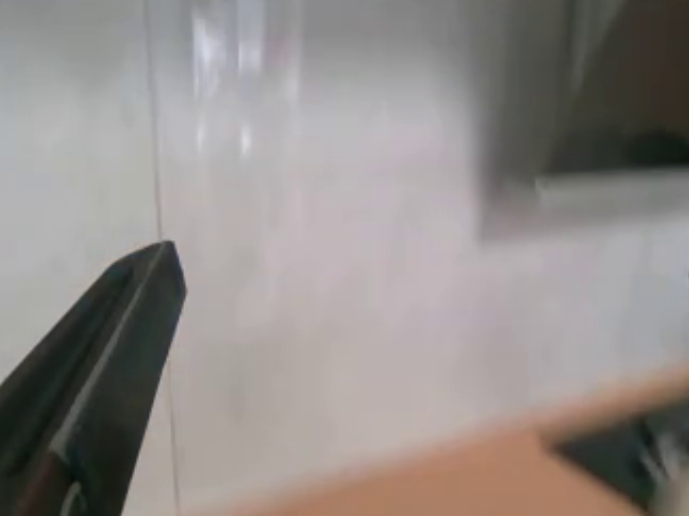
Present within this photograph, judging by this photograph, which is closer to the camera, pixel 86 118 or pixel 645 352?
pixel 86 118

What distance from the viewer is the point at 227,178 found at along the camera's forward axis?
29.80 inches

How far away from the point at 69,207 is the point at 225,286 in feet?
0.61

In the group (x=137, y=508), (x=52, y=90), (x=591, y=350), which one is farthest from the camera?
(x=591, y=350)

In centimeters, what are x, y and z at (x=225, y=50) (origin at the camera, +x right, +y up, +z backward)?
(-11.8, 20.9, -71.4)

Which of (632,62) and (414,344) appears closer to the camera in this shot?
(632,62)

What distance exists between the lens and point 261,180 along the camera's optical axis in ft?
2.54

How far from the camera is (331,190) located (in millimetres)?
816

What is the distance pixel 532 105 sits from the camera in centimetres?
89.1

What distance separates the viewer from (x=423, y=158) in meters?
0.85

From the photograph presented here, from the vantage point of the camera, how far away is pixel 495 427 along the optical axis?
101.1 cm

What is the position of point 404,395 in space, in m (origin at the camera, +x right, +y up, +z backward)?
(0.085, -0.190, -0.949)

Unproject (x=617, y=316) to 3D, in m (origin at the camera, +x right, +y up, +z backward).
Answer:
(0.439, -0.093, -1.076)

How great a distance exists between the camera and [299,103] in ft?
2.52

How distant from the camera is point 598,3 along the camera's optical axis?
0.72m

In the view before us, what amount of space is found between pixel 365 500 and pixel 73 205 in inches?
18.75

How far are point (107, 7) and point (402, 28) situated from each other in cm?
30.8

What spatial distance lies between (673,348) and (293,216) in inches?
29.57

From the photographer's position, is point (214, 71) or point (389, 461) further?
point (389, 461)

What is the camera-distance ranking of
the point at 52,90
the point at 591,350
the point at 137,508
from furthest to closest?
the point at 591,350
the point at 137,508
the point at 52,90

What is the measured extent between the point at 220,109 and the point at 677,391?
2.813ft

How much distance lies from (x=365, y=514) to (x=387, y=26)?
1.849 ft

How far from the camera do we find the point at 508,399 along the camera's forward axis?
1.03 m
